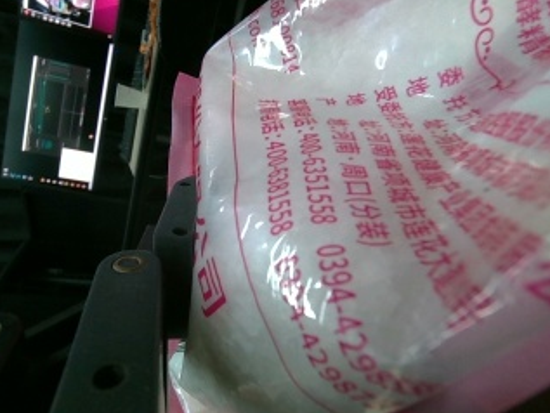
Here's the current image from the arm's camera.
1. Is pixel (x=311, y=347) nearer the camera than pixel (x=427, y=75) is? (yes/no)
Yes
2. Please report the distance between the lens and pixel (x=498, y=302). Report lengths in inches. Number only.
2.4
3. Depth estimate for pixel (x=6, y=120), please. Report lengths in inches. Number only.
60.7
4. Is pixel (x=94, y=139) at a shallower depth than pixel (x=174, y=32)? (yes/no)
No
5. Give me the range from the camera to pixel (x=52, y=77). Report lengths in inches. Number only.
57.2
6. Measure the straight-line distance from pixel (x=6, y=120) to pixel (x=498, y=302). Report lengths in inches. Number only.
77.0
